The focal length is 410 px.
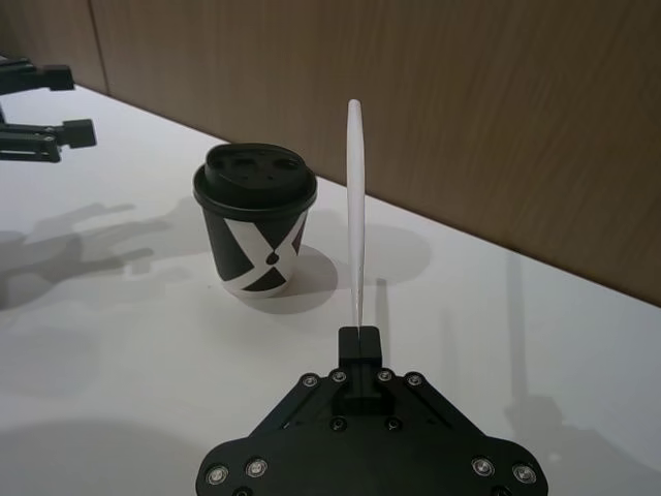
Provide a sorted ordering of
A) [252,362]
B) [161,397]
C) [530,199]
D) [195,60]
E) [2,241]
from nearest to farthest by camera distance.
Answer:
[161,397]
[252,362]
[2,241]
[530,199]
[195,60]

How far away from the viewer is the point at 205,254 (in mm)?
355

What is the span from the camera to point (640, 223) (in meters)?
0.37

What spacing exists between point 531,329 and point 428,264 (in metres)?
0.10

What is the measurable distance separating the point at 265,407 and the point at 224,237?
0.383 ft

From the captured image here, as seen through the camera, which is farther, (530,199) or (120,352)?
(530,199)

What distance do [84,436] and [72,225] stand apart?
0.21 meters

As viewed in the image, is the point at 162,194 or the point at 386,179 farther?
the point at 386,179

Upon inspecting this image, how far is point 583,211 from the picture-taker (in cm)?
38.2

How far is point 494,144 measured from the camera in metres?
0.38

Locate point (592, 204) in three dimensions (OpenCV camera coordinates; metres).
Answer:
(0.242, -0.041, 0.375)

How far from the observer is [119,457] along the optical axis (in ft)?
0.74

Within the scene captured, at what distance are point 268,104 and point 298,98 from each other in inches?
1.73

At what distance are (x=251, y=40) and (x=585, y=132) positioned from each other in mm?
340

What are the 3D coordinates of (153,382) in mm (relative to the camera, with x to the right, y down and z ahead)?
(-115, 87, 259)

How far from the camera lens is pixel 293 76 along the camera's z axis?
43.6 centimetres

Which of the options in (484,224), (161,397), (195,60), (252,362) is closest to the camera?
(161,397)

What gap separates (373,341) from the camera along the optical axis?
154mm

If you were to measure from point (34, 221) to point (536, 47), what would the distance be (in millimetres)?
456

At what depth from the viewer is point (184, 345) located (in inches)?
11.12

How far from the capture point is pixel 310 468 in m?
0.10

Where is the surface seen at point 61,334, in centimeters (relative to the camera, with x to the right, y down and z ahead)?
(-18.8, 6.0, 27.8)

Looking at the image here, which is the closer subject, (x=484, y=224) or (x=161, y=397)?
(x=161, y=397)
